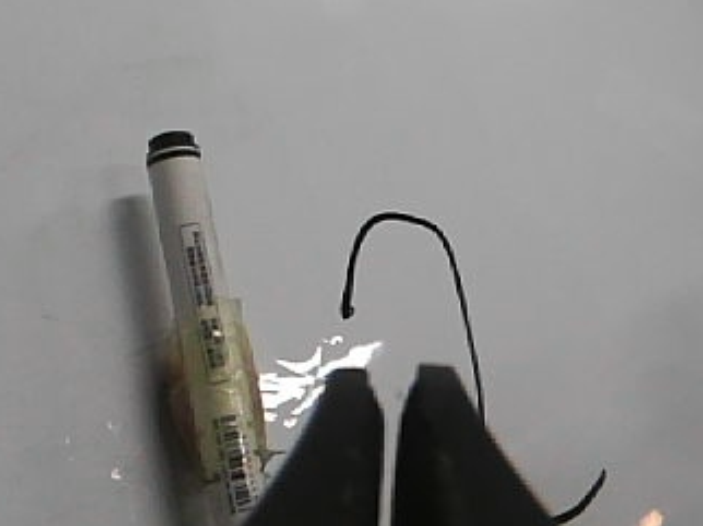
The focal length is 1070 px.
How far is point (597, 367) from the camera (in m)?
0.431
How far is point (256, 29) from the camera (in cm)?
37.2
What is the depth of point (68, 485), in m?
0.263
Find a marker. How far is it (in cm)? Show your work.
Position in the image: (219, 365)
Endpoints: (178, 337), (243, 324)
Span in the image = sqrt((243 - 178)^2 + (337 - 324)^2) = 66 px
True span ≈ 1.7 cm
Depth = focal length * true span / span in the image = 1070 * 1.7 / 66 = 27.6 cm
